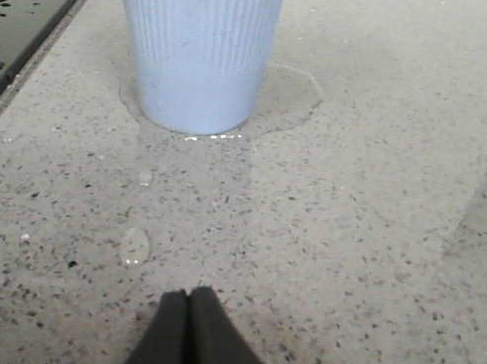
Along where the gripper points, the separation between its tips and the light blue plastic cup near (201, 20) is 9.3 cm.
